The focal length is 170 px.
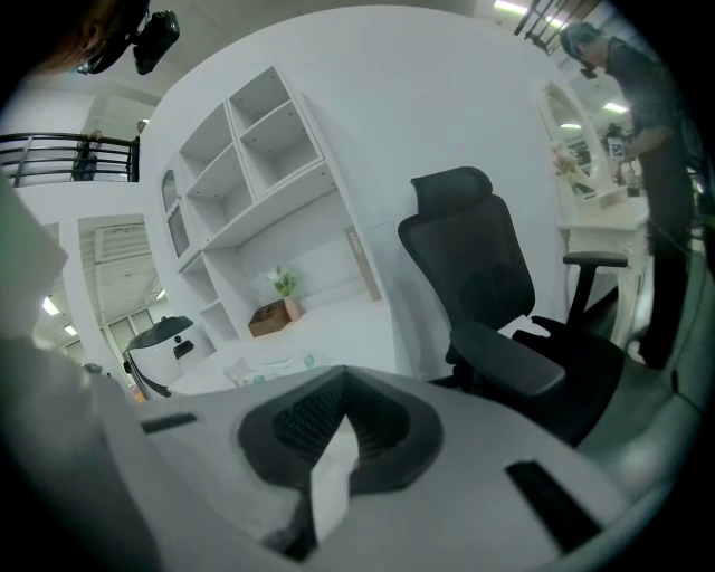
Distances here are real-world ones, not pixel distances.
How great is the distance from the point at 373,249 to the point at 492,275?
0.497 meters

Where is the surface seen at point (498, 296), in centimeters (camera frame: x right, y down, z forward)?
(55.7, 4.4, 53.3)

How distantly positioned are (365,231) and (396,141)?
1.414 feet

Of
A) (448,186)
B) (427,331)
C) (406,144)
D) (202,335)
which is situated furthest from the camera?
(202,335)

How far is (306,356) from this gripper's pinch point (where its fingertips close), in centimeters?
25.9

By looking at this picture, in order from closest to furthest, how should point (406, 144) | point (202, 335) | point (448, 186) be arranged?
point (448, 186) → point (406, 144) → point (202, 335)

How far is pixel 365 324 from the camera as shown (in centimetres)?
47.4

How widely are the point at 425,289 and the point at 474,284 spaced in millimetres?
239

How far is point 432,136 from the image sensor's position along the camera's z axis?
21.94 inches

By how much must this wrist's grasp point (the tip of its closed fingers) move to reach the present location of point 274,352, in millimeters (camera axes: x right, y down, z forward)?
(-261, 173, 408)

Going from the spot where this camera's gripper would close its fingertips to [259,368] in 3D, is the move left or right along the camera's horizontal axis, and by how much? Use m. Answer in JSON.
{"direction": "left", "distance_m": 0.204}

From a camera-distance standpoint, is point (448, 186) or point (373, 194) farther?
point (373, 194)

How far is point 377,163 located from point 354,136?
16.8 cm

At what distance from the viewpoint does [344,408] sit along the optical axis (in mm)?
98

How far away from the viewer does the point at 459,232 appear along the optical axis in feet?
1.821

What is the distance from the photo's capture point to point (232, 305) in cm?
71.2

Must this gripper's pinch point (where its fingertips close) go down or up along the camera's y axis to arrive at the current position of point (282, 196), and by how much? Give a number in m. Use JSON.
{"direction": "up", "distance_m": 0.377}

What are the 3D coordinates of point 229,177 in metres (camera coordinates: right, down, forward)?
(-0.615, -0.535, 0.637)

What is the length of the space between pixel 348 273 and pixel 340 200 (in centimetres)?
32.6

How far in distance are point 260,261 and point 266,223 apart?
20.6 cm

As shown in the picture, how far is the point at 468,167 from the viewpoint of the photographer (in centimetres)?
51.7

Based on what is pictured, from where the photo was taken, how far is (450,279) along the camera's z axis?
1.803 ft

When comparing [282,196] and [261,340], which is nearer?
[282,196]

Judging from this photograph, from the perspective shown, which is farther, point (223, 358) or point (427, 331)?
point (427, 331)

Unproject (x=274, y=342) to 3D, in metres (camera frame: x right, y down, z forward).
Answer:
(-0.312, 0.224, 0.607)

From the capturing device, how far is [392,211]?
684mm

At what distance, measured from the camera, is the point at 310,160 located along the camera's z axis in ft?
2.121
